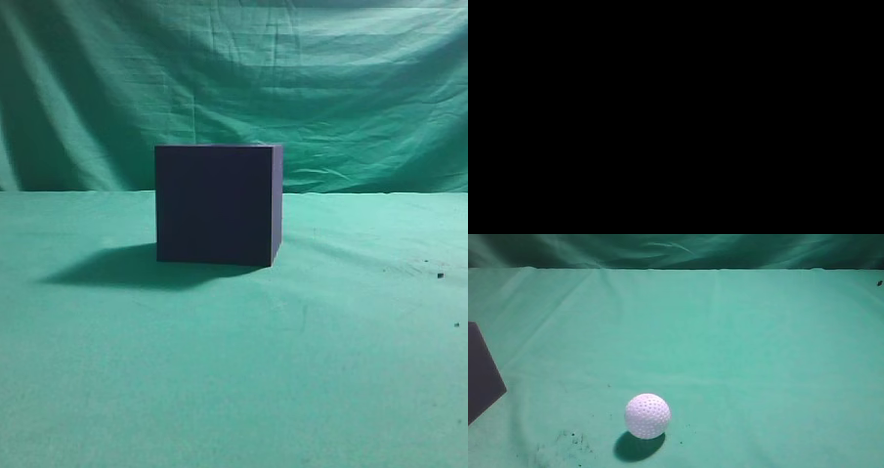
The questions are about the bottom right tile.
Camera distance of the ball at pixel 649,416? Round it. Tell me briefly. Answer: The ball at pixel 649,416 lies at roughly 30 centimetres from the camera.
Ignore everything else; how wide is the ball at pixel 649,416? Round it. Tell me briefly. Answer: The physical width of the ball at pixel 649,416 comes out to 4 centimetres.
